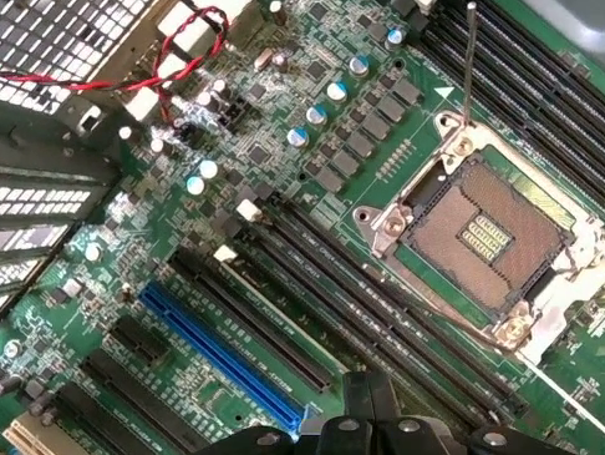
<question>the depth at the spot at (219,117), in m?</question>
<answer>Approx. 0.213m.</answer>
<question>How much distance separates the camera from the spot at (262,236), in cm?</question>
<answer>Approx. 22.2cm.</answer>
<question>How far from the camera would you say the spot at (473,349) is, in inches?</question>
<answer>Approx. 8.6in.</answer>
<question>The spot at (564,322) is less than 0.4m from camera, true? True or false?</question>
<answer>True.</answer>
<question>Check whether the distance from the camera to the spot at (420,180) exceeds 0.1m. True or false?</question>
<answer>True.</answer>
